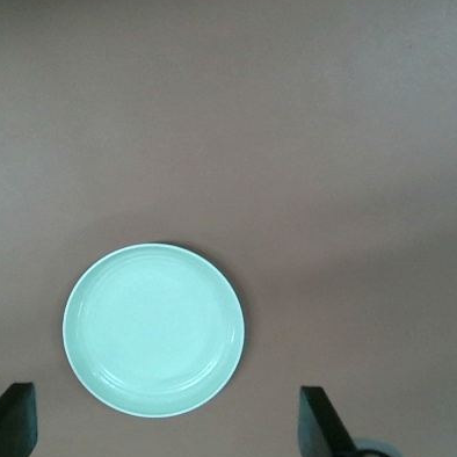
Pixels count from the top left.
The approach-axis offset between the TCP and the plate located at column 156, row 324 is 34 cm.
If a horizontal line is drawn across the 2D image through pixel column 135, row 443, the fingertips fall above it.
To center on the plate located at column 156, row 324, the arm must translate left.
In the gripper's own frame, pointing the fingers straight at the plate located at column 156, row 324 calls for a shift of 4 cm to the left and 8 cm down.
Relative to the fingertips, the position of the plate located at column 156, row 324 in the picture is higher.
